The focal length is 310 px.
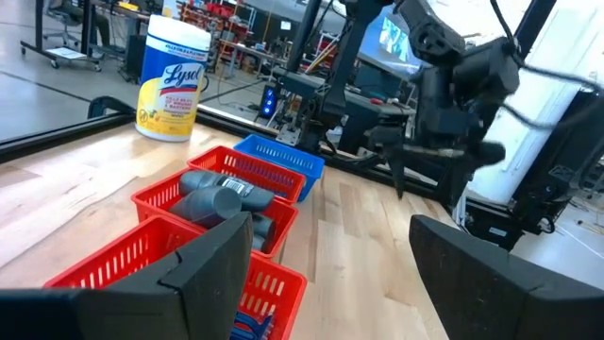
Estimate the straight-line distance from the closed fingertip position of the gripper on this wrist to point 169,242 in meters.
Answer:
0.23

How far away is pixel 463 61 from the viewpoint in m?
0.41

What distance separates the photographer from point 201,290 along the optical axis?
0.07m

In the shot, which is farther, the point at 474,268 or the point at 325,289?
the point at 325,289

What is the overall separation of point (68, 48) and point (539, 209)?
14.058 feet

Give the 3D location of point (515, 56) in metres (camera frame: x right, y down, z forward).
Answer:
(0.279, -0.154, 0.398)

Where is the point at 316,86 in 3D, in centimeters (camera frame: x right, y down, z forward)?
(2.8, -19.6, 69.4)

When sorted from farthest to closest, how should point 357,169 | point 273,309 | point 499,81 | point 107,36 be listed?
1. point 107,36
2. point 357,169
3. point 499,81
4. point 273,309

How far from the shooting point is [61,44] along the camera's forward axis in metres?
3.27

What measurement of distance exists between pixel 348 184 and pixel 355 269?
0.28m

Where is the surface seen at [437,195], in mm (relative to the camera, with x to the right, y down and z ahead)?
(345, 58, 791)

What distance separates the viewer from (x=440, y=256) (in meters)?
0.09

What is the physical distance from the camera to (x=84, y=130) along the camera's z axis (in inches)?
20.00

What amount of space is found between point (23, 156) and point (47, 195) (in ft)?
0.35

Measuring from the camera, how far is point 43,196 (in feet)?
1.16

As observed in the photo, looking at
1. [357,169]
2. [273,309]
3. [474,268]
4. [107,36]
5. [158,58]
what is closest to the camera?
[474,268]

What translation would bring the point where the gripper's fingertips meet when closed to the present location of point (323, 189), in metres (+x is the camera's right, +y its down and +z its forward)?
(0.027, 0.014, 0.503)

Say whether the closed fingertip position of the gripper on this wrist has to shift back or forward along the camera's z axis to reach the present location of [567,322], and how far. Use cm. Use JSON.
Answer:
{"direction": "back", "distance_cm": 5.9}

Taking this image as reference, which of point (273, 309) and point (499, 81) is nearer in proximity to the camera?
point (273, 309)

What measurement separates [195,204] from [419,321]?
11.62 inches

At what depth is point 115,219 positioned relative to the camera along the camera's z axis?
1.189 ft

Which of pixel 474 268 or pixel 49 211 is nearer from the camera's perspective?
pixel 474 268

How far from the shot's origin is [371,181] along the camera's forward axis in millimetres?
738

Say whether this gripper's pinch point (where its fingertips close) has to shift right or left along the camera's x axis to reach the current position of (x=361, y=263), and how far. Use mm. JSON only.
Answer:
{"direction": "right", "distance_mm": 72}

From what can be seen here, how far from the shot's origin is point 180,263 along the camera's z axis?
2.67 inches

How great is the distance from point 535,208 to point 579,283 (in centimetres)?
90.6
